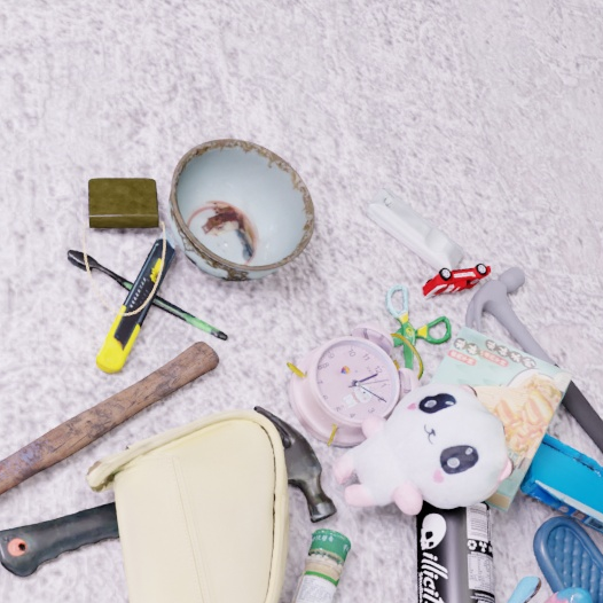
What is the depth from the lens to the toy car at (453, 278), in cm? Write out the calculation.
Edge pixels: (423, 284), (490, 274)
Actual size across the line of sight ≈ 8.2 cm
Apparent size = √((490 − 423)² + (284 − 274)²) = 68 px
Focal length ≈ 1050 px
Distance from the camera = focal length × actual size ÷ apparent size = 1050 × 8.2 ÷ 68 = 126.6 cm
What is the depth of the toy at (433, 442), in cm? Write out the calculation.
Edge pixels: (334, 463), (512, 462)
Actual size across the line of sight ≈ 18.1 cm
Apparent size = √((512 − 334)² + (463 − 462)²) = 178 px
Distance from the camera = focal length × actual size ÷ apparent size = 1050 × 18.1 ÷ 178 = 106.8 cm
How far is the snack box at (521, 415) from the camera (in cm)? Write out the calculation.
Edge pixels: (559, 367), (492, 507)
Actual size across the line of sight ≈ 17.6 cm
Apparent size = √((559 − 492)² + (507 − 367)²) = 155 px
Distance from the camera = focal length × actual size ÷ apparent size = 1050 × 17.6 ÷ 155 = 119.2 cm
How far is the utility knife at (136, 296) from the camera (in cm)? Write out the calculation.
Edge pixels: (167, 239), (105, 372)
Actual size across the line of sight ≈ 15.2 cm
Apparent size = √((167 − 105)² + (372 − 239)²) = 147 px
Distance from the camera = focal length × actual size ÷ apparent size = 1050 × 15.2 ÷ 147 = 108.6 cm
